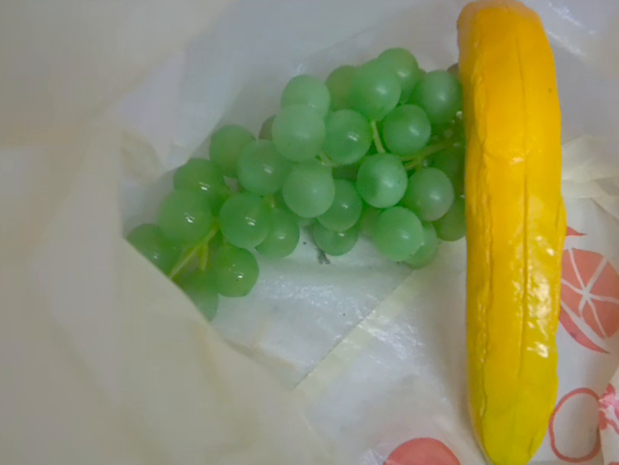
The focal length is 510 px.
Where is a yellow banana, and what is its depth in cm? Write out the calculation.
Location: (504, 64)
Edge pixels: (467, 237), (564, 234)
Size in the image = sqrt((564 - 467)**2 + (237 - 234)**2) = 97 px
Actual size ~ 3.2 cm
Distance = focal length * actual size / size in the image = 510 * 3.2 / 97 = 16.8 cm
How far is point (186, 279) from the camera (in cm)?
17.7
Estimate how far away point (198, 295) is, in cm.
17.9
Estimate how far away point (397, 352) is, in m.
0.209
